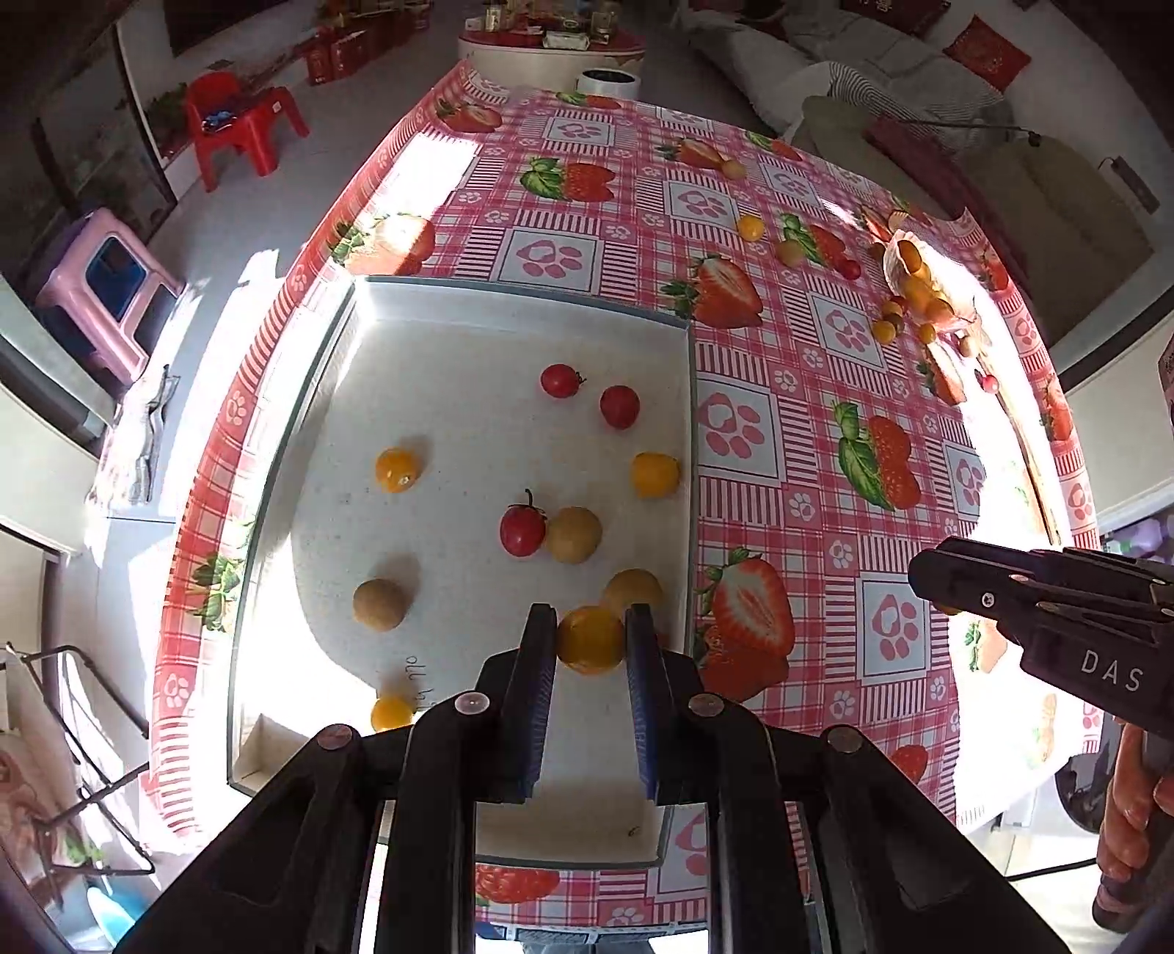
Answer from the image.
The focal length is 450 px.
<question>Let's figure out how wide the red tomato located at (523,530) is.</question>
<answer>Approximately 2.2 cm.</answer>
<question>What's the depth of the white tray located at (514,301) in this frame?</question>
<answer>Approximately 24.3 cm.</answer>
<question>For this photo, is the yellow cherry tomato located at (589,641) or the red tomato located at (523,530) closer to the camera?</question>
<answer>The yellow cherry tomato.</answer>
